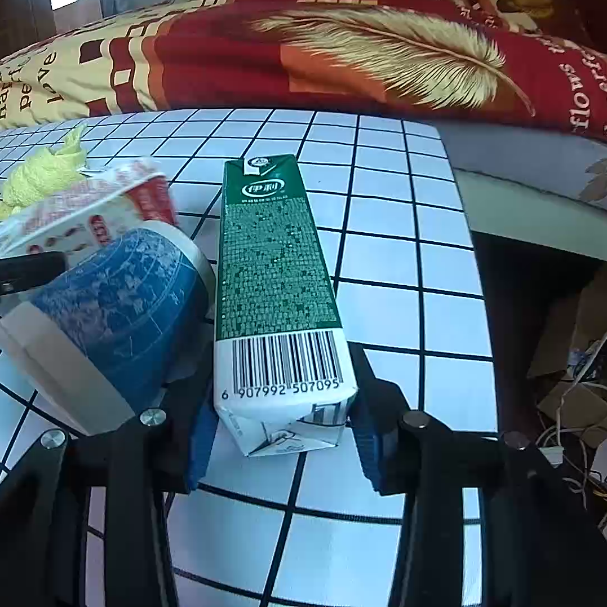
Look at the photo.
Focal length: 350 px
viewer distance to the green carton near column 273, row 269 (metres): 0.12
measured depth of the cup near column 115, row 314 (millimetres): 108
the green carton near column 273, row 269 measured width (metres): 0.04
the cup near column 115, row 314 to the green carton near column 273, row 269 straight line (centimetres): 6
